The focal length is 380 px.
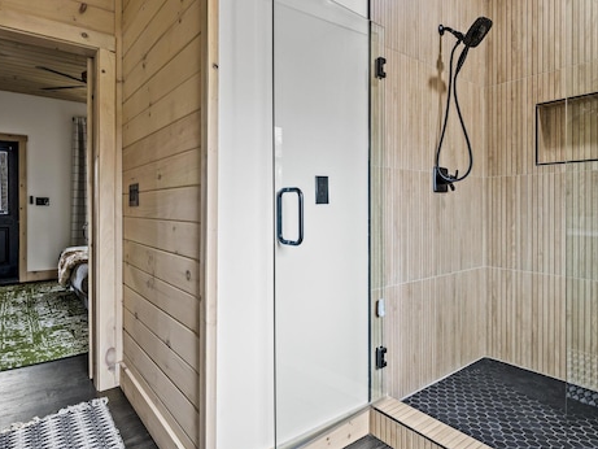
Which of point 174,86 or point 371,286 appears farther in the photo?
point 371,286

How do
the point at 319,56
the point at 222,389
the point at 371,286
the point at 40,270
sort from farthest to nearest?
the point at 40,270
the point at 371,286
the point at 319,56
the point at 222,389

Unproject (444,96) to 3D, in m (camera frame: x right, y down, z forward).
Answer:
(0.84, -0.76, 2.31)

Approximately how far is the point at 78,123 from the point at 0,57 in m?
1.76

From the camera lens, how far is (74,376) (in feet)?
7.53

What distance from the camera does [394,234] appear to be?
203 cm

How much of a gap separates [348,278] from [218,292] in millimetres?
690

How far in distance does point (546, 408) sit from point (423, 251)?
3.12ft

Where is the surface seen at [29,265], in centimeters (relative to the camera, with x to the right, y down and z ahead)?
(-387, 59, 498)

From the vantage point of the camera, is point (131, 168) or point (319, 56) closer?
point (319, 56)

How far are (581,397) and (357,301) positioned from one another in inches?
42.7

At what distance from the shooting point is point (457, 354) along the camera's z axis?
2476mm

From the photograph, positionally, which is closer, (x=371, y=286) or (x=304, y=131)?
(x=304, y=131)

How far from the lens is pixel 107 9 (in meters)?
2.11

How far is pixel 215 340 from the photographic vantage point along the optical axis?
1342 millimetres

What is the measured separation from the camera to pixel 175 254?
1.54 meters

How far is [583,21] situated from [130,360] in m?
3.09

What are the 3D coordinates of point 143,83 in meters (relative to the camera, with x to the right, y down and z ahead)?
(-0.82, -0.74, 1.84)

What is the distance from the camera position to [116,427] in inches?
71.5

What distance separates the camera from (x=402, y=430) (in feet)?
6.00

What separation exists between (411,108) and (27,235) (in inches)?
212

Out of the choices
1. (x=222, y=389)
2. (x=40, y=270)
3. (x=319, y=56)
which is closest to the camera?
(x=222, y=389)

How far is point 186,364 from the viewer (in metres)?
1.48
